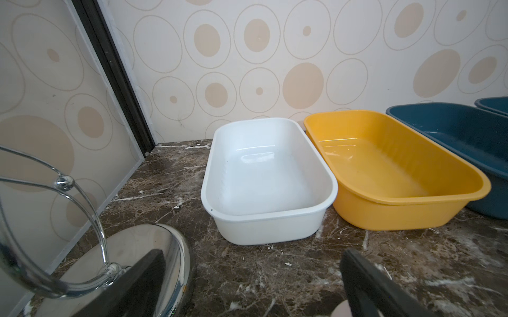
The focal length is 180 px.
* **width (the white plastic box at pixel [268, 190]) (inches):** 6.4
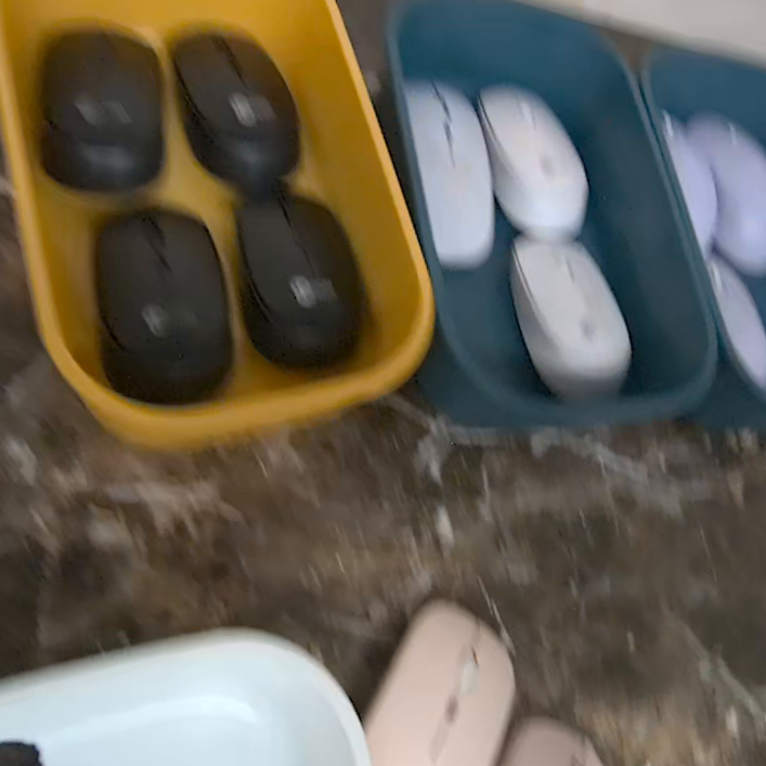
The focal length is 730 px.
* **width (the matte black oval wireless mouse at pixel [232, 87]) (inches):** 2.2
